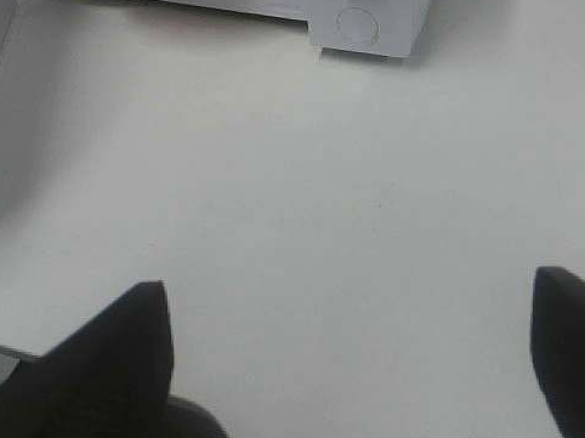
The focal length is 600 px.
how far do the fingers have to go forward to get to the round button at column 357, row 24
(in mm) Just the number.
422

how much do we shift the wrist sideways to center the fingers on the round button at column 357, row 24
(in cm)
right: 2.1

